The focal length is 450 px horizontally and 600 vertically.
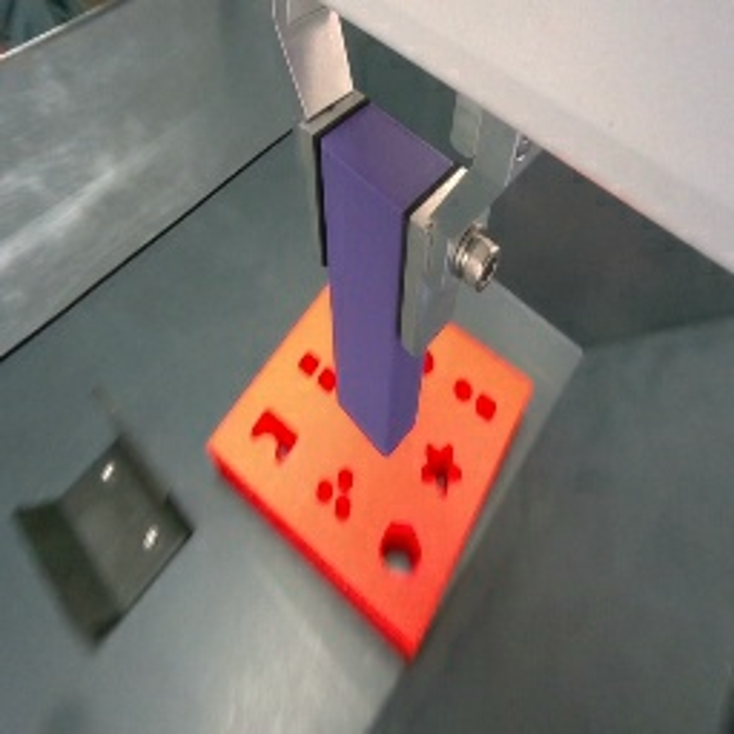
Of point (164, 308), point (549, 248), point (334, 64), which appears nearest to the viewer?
point (334, 64)

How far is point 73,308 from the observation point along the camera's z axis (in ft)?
1.810

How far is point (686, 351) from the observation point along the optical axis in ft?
1.389

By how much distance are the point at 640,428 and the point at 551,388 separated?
0.120 m

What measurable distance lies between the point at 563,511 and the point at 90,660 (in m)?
0.422

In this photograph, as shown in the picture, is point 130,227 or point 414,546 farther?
point 130,227

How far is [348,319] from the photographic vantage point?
0.161 meters

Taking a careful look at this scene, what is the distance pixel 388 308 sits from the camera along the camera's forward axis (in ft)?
0.451

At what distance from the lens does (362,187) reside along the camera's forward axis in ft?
0.402

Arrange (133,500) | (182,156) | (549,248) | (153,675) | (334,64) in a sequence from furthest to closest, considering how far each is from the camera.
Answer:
(182,156) > (549,248) > (133,500) > (153,675) > (334,64)

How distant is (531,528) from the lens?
39.5cm

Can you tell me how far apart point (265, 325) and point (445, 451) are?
249 mm

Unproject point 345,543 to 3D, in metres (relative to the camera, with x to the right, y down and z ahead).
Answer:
(-0.011, 0.113, 0.381)

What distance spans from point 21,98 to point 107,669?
48.9 cm

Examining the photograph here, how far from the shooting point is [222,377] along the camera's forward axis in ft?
1.678

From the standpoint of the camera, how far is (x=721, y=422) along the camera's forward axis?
0.348 meters

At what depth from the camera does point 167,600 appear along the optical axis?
0.406 m

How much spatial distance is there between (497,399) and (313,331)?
0.195m

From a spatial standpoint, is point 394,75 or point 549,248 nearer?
point 549,248

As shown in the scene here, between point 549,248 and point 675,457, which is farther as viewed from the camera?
point 549,248

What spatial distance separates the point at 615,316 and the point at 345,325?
0.437 metres

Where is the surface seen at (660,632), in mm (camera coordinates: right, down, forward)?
(188, 124, 276)

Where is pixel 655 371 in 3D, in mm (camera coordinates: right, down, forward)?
(289, 3, 432)
